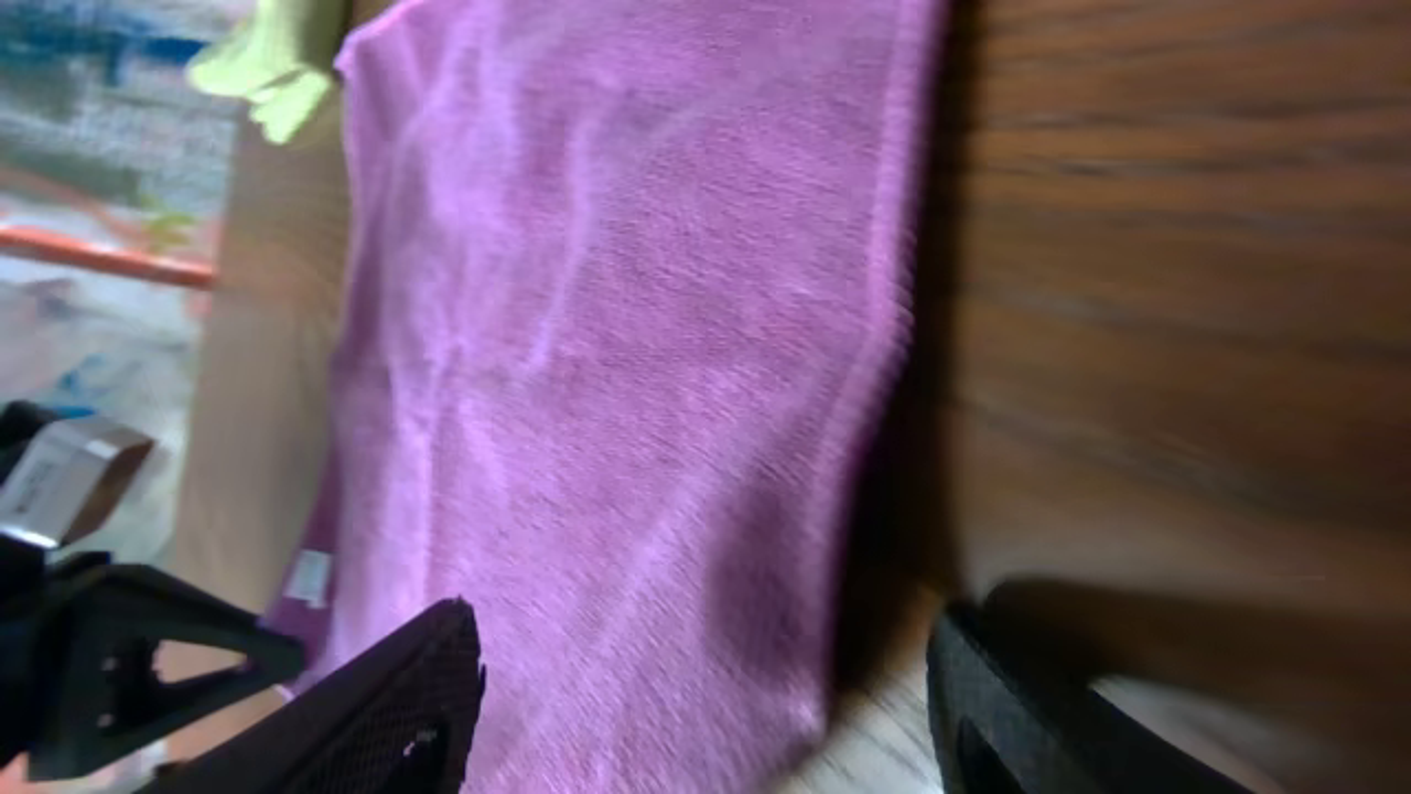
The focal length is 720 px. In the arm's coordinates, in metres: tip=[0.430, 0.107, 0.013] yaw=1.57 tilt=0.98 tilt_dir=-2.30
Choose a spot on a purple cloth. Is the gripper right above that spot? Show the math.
Purple cloth: pixel (633, 162)
Spot straight below the gripper: (806, 636)
Gap right in the image ≈ -0.047 m
Gap up in the image ≈ 0.095 m
Image right, in the arm's axes = (cos(yaw), sin(yaw)) = (cos(1.57), sin(1.57)) = (0.001, 1.000)
Image up, in the arm's axes = (-sin(yaw), cos(yaw)) = (-1.000, 0.001)
Move = gap right × image right + gap up × image up = -0.047 × (0.001, 1.000) + 0.095 × (-1.000, 0.001) = (-0.095, -0.047) m
New position = tip + move = (0.430, 0.107) + (-0.095, -0.047) = (0.335, 0.060) m
Distance to move = √((-0.095)² + (-0.047)²) = 0.106 m
Lined up (within 0.02 m)? 0.106 ≥ 0.02, so no
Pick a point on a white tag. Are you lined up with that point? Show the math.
White tag: pixel (305, 585)
Spot straight below the gripper: (806, 636)
Gap right in the image ≈ -0.273 m
Gap up in the image ≈ -0.015 m (measured in the arm's xy plane; from this camera angle, the point appears above the landing spot)
Image right, in the arm's axes = (cos(yaw), sin(yaw)) = (cos(1.57), sin(1.57)) = (0.001, 1.000)
Image up, in the arm's axes = (-sin(yaw), cos(yaw)) = (-1.000, 0.001)
Move = gap right × image right + gap up × image up = -0.273 × (0.001, 1.000) + (-0.015) × (-1.000, 0.001) = (0.015, -0.273) m
New position = tip + move = (0.430, 0.107) + (0.015, -0.273) = (0.445, -0.166) m
Distance to move = √(0.015² + (-0.273)²) = 0.273 m
Lined up (within 0.02 m)? 0.273 ≥ 0.02, so no
